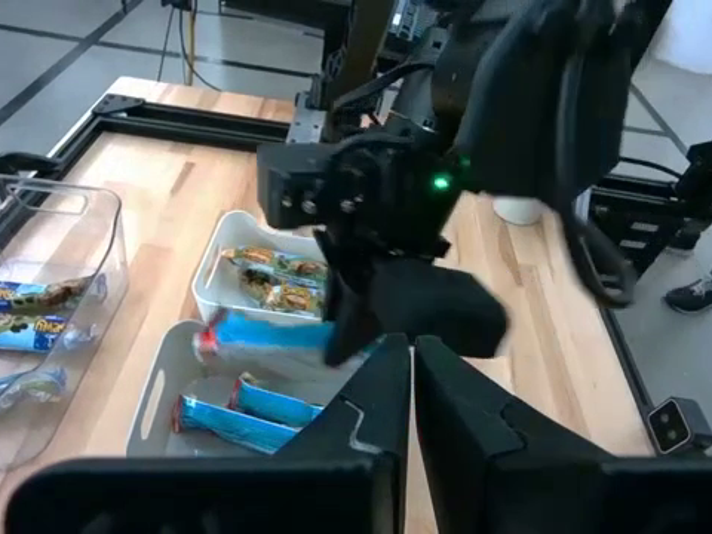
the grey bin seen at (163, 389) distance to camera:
0.393 meters
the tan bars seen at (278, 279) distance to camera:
0.517 meters
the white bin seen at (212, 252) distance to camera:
0.495 meters
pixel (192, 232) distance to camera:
0.609 meters
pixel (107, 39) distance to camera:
2.858 meters
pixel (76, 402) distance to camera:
0.436 meters
